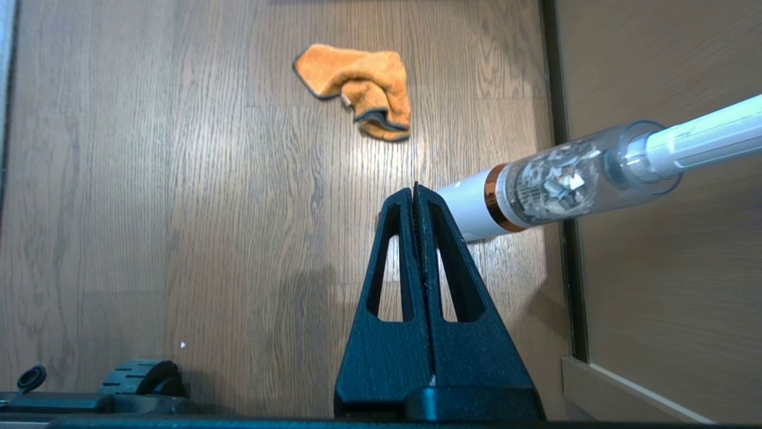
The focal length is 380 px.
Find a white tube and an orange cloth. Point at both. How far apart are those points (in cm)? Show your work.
White tube: at (718, 137), depth ~ 22.5 cm
Orange cloth: at (361, 75), depth ~ 59.7 cm
Gap in the image plane ~ 29.0 cm
Depth gap = 59.7 - 22.5 = 37.2 cm
Straight-line distance = sqrt(gap in the image plane**2 + depth gap**2) = sqrt(29.0**2 + 37.2**2) = 47.2 cm
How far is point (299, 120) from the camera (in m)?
0.628
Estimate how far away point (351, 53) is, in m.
0.634
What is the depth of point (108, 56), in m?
0.646
